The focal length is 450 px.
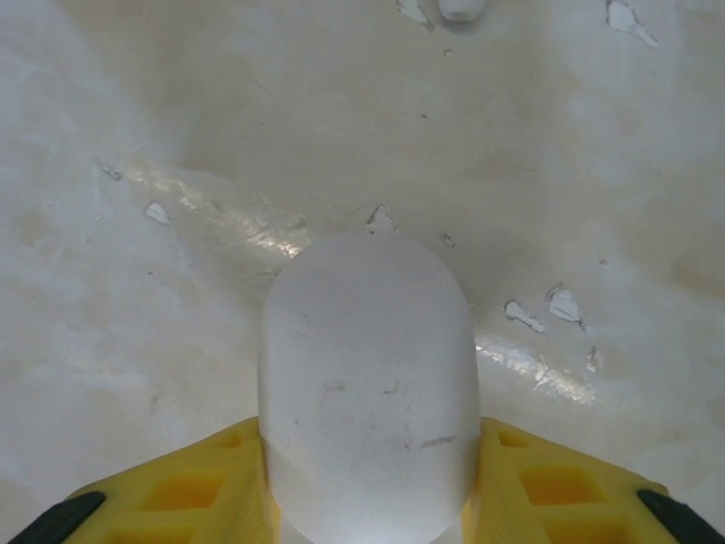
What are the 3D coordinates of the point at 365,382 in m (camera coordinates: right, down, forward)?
(0.000, 0.019, 0.078)

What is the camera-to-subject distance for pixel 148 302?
0.354 feet

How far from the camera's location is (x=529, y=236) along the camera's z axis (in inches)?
4.20

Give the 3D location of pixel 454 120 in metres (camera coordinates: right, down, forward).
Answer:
(0.022, -0.038, 0.108)

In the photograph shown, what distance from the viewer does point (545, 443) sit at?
0.257 feet

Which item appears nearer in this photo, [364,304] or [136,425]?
[364,304]

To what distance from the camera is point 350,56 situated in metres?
0.110

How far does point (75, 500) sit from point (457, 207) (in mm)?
91

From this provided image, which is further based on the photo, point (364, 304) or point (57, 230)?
point (57, 230)

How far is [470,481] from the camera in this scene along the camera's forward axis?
79mm

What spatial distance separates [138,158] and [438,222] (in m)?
0.076

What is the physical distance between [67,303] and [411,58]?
0.104 meters

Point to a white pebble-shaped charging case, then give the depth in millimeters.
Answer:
(366,385), 78 millimeters

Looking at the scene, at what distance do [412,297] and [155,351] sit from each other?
0.066m

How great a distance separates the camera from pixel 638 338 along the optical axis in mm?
105

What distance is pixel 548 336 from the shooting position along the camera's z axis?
0.105m

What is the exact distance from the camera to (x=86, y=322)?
108mm
